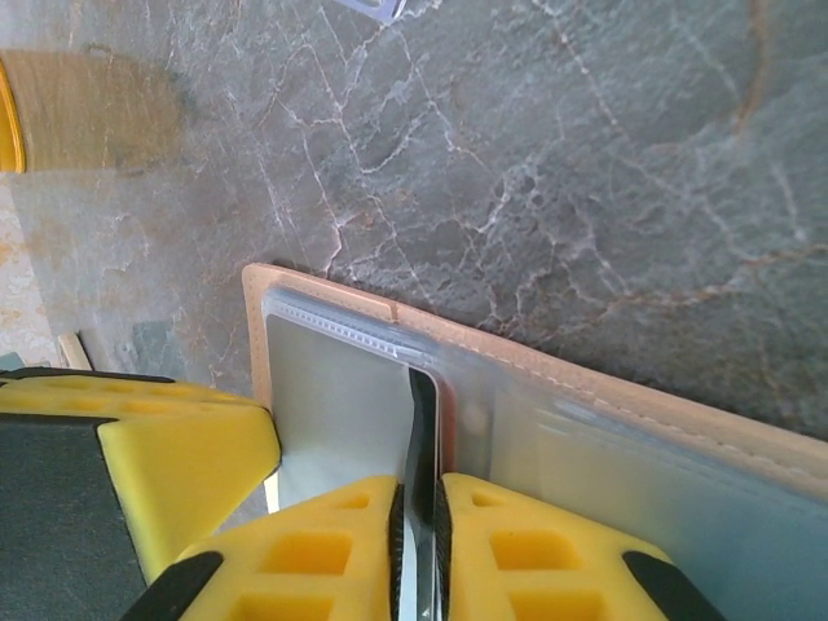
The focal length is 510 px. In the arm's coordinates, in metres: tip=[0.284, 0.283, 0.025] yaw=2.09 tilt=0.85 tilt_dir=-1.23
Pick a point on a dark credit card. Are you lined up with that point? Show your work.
Dark credit card: pixel (422, 414)
Where the gripper would land if it went straight down: (424, 494)
Offset right in the image ≈ -0.002 m
Offset up in the image ≈ 0.015 m
Image right, in the arm's axes = (cos(yaw), sin(yaw)) = (cos(2.09), sin(2.09)) = (-0.496, 0.868)
Image up, in the arm's axes = (-sin(yaw), cos(yaw)) = (-0.868, -0.496)
Move = offset right · image right + offset up · image up = -0.002 · (-0.496, 0.868) + 0.015 · (-0.868, -0.496) = (-0.012, -0.009) m
Target = tip + move = (0.284, 0.283) + (-0.012, -0.009) = (0.272, 0.274) m
Distance to move = √((-0.012)² + (-0.009)²) = 0.015 m
Lined up (within 0.02 m)? 0.015 < 0.02, so yes
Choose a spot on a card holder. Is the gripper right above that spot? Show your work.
Card holder: pixel (621, 395)
Where the gripper would land if it went straight down: (424, 494)
Offset right in the image ≈ 0.031 m
Offset up in the image ≈ 0.030 m
Image right, in the arm's axes = (cos(yaw), sin(yaw)) = (cos(2.09), sin(2.09)) = (-0.496, 0.868)
Image up, in the arm's axes = (-sin(yaw), cos(yaw)) = (-0.868, -0.496)
Move = offset right · image right + offset up · image up = 0.031 · (-0.496, 0.868) + 0.030 · (-0.868, -0.496) = (-0.041, 0.012) m
Target = tip + move = (0.284, 0.283) + (-0.041, 0.012) = (0.243, 0.295) m
Distance to move = √((-0.041)² + 0.012²) = 0.043 m
Lined up (within 0.02 m)? 0.043 ≥ 0.02, so no
